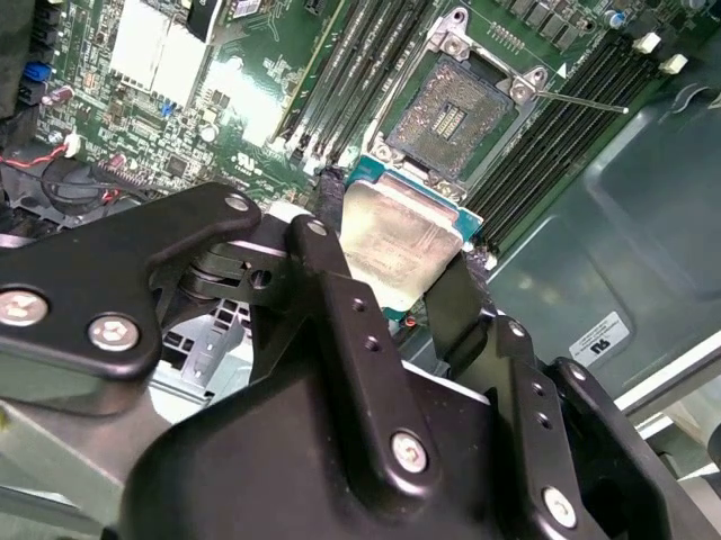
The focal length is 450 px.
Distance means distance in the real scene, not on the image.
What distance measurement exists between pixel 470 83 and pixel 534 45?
38 millimetres

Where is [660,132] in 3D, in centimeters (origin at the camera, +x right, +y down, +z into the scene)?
(16.6, -7.4, 24.2)

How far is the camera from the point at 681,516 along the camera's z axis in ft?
0.26

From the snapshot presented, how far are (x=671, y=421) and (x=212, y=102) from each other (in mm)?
431

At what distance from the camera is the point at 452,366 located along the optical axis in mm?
128

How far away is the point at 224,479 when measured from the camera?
0.05 metres

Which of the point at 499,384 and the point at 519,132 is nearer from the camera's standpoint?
the point at 499,384

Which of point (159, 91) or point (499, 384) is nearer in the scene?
point (499, 384)

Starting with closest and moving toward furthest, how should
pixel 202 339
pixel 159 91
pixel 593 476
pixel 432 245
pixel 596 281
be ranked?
pixel 593 476
pixel 432 245
pixel 596 281
pixel 159 91
pixel 202 339

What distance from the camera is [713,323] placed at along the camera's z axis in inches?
6.38

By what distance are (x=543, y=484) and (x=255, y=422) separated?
0.149 ft

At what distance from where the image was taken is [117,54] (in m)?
0.24

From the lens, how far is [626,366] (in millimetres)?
194

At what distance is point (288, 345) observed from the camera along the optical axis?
91 mm

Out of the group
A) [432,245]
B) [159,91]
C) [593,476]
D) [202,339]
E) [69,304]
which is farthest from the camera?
[202,339]

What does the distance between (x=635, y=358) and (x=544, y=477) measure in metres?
0.15

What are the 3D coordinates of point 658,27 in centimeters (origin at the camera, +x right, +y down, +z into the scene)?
(15.6, -12.6, 23.1)

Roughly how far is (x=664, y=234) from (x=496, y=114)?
0.11m

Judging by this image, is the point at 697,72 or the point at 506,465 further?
the point at 697,72

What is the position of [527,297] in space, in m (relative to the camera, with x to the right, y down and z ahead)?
(0.104, 0.018, 0.275)

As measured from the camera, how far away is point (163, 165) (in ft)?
0.94

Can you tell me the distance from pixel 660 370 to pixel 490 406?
117 millimetres

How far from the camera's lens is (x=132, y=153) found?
283mm
